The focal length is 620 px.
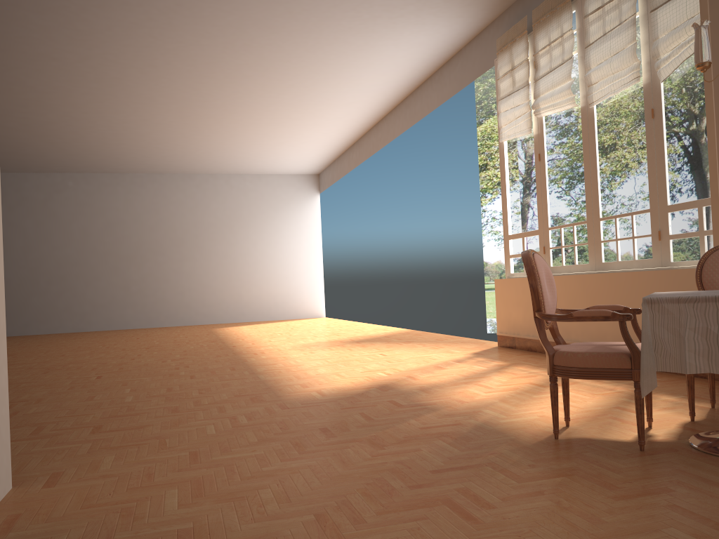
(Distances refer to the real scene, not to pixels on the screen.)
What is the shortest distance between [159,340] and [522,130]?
24.2 feet

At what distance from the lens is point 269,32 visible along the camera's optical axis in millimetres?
7748

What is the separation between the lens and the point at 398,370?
5683 millimetres

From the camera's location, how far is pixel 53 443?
3.43m

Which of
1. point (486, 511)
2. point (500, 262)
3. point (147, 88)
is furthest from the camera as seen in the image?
point (500, 262)

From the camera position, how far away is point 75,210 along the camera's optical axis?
15636mm

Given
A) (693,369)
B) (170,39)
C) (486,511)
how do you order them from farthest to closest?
(170,39), (693,369), (486,511)

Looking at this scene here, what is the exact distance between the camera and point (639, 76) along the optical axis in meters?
5.14

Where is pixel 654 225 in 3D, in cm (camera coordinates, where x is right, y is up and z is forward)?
(242, 42, 511)

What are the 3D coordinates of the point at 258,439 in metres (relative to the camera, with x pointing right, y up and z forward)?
(-0.53, -0.86, 3.28)

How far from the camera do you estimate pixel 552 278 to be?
10.6ft

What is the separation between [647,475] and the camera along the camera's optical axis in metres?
2.40

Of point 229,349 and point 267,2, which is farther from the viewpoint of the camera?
point 229,349

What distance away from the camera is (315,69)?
913 cm

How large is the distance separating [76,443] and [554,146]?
5.19 metres

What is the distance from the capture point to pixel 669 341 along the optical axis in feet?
8.28

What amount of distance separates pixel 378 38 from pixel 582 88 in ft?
10.3

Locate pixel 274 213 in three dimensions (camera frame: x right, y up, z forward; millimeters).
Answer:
(-2313, 1733, 17022)

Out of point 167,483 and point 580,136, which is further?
point 580,136

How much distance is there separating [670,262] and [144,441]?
4.10m

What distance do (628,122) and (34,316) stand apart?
14507mm

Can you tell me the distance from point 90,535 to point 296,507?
683 mm

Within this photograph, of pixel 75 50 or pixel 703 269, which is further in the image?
pixel 75 50
